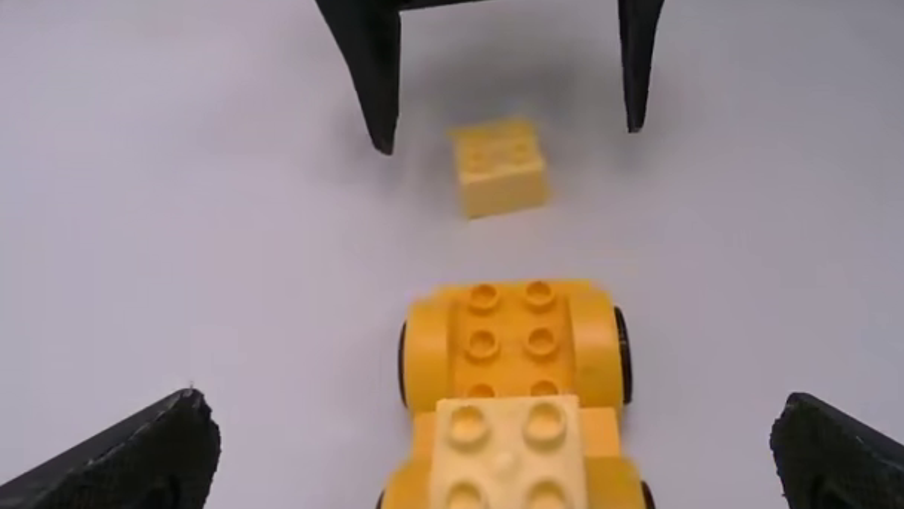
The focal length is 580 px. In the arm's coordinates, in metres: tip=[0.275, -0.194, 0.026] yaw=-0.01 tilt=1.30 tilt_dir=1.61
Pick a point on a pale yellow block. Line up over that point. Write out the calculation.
Pale yellow block: pixel (507, 468)
Spot straight below the gripper: (515, 496)
Gap right in the picture ≈ -0.001 m
Gap up in the picture ≈ 0.006 m
Picture right, in the arm's axes = (cos(yaw), sin(yaw)) = (cos(-0.01), sin(-0.01)) = (1.000, -0.010)
Picture up, in the arm's axes = (-sin(yaw), cos(yaw)) = (0.010, 1.000)
Move = gap right × picture right + gap up × picture up = -0.001 × (1.000, -0.010) + 0.006 × (0.010, 1.000) = (-0.001, 0.006) m
New position = tip + move = (0.275, -0.194) + (-0.001, 0.006) = (0.274, -0.188) m
Length of the move = √((-0.001)² + 0.006²) = 0.006 m
Lined up before moving (within 0.02 m)? 0.006 < 0.02, so yes
